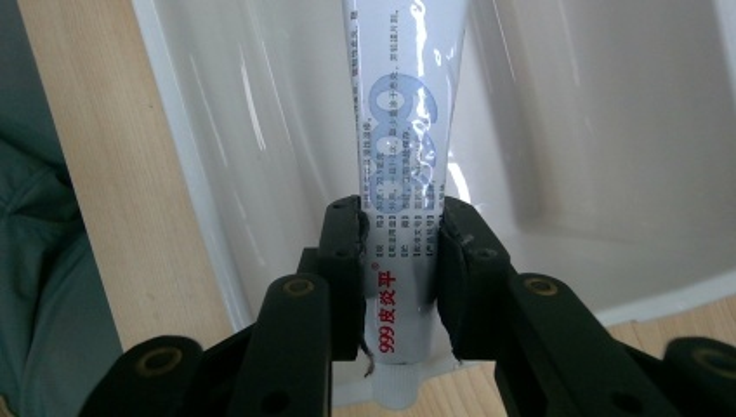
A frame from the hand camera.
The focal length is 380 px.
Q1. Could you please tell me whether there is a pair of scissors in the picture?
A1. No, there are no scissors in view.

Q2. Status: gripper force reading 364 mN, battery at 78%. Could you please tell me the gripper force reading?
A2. 364 mN

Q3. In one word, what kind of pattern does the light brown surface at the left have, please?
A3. Woodgrain

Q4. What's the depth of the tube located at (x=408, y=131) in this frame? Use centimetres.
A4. 8.6 centimetres.

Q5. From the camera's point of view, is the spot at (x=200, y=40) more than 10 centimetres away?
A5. Yes.

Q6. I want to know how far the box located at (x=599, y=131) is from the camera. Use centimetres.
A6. 24.0 centimetres.

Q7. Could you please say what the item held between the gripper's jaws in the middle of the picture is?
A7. A tube of ointment

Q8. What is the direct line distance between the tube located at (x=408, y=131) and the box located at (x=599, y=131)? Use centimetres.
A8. 21.0 centimetres.

